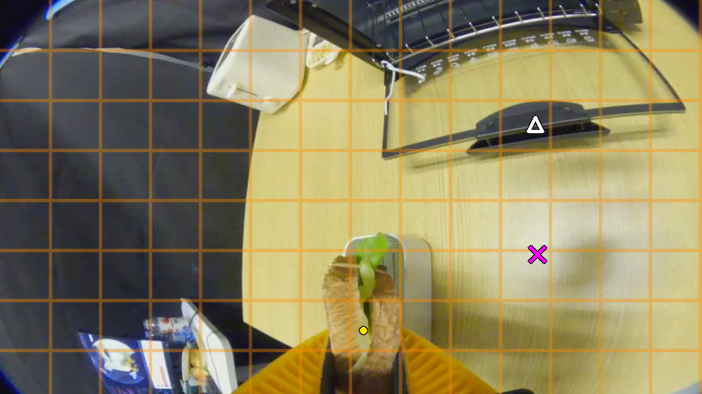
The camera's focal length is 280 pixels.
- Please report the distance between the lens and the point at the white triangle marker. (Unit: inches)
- About 6.5 in.
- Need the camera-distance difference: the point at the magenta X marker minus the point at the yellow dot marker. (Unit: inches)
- About 2.7 in.
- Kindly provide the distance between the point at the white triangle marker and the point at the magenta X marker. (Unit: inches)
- About 4.5 in.
